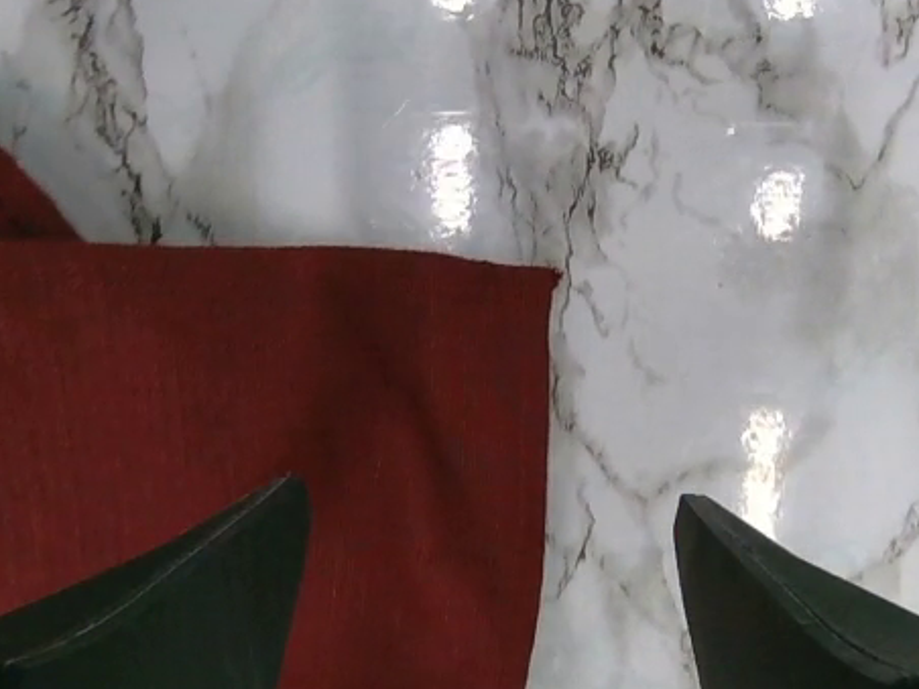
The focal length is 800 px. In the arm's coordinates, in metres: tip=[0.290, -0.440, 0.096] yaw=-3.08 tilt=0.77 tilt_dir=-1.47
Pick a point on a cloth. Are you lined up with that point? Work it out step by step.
Cloth: at (72, 399)
Spot straight below the gripper: (506, 454)
Gap right in the image ≈ -0.096 m
Gap up in the image ≈ 0.019 m
Image right, in the arm's axes = (cos(yaw), sin(yaw)) = (cos(-3.08), sin(-3.08)) = (-0.998, -0.062)
Image up, in the arm's axes = (-sin(yaw), cos(yaw)) = (0.062, -0.998)
Move = gap right × image right + gap up × image up = -0.096 × (-0.998, -0.062) + 0.019 × (0.062, -0.998) = (0.097, -0.013) m
Goal = tip + move = (0.290, -0.440) + (0.097, -0.013) = (0.387, -0.453) m
Distance to move = √(0.097² + (-0.013)²) = 0.098 m
Lined up (within 0.02 m)? 0.098 ≥ 0.02, so no
